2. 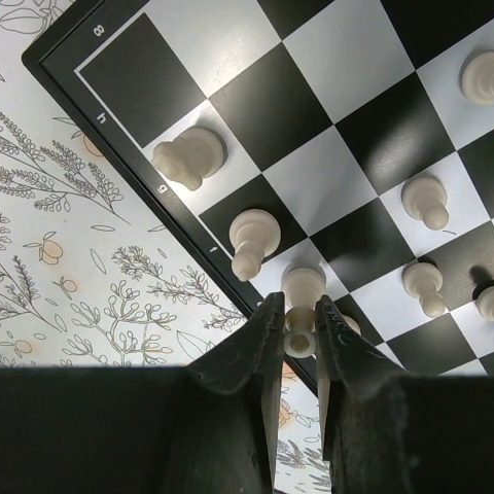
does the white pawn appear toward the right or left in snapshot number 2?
right
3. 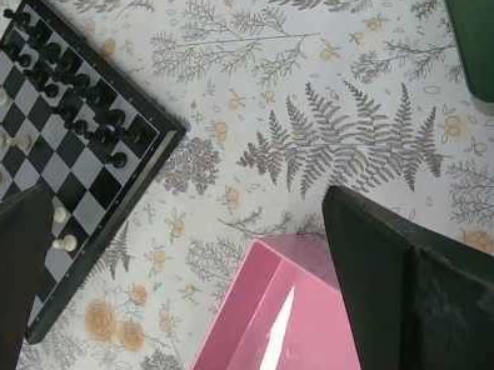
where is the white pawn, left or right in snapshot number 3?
left
